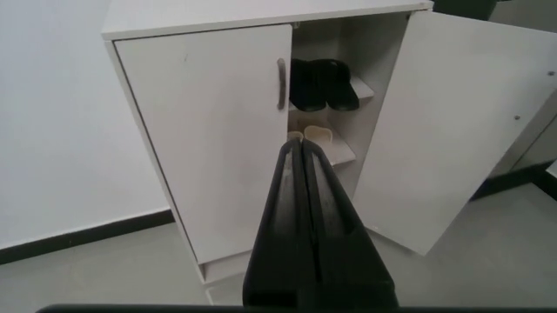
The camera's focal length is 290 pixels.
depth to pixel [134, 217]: 107 cm.
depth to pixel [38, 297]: 95 cm.
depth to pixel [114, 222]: 106 cm.
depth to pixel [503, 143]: 60 cm.
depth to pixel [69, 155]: 83 cm.
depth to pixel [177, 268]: 103 cm.
